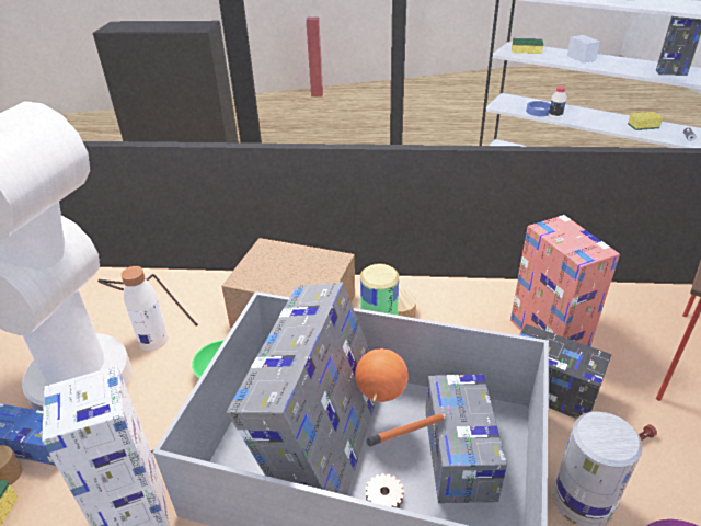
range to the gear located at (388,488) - 25.8 in.
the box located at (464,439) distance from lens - 24.9 in.
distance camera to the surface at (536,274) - 31.5 in.
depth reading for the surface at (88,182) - 42.5 in.
